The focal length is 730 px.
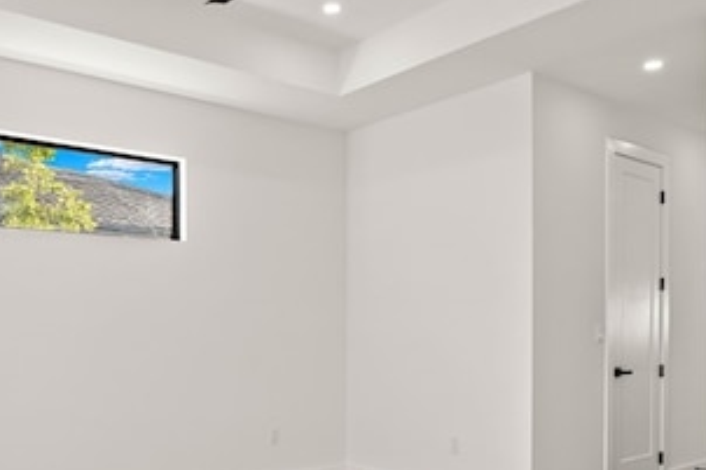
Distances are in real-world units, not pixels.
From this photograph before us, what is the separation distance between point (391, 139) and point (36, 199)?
2663 mm

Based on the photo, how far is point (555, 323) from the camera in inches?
191

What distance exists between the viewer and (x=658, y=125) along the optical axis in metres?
5.92

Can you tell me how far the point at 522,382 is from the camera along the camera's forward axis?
468cm

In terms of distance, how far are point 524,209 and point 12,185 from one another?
314 cm

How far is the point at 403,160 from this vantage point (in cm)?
565

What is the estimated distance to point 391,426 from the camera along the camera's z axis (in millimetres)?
5479

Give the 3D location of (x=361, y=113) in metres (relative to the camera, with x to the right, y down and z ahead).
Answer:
(0.04, -0.87, 5.60)

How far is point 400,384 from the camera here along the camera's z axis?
17.9ft

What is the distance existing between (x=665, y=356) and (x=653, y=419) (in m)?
0.50

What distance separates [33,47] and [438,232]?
2868 mm

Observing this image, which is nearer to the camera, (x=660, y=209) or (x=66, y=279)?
(x=66, y=279)

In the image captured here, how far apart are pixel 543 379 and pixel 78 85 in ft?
11.3

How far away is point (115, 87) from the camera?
474 centimetres

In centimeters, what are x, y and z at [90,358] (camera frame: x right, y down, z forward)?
(-166, 78, 442)

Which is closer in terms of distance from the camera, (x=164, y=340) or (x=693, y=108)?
(x=164, y=340)

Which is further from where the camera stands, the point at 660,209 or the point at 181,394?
the point at 660,209

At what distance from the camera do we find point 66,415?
4.26 metres

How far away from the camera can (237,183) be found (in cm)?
535

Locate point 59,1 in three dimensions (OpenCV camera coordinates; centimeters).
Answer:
(-152, -119, 382)

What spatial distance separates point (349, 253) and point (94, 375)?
7.69 feet
